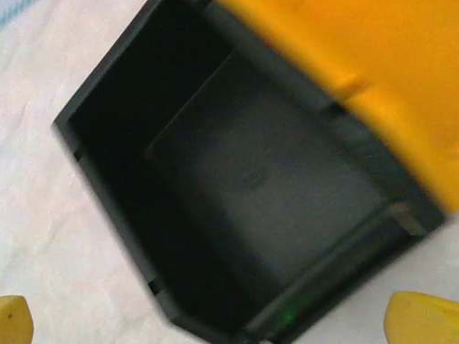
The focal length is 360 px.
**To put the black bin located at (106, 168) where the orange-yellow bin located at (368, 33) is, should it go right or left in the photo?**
Right.

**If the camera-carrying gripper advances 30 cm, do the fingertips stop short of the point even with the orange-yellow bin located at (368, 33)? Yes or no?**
No.

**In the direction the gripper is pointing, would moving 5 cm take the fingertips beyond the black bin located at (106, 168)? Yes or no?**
No.

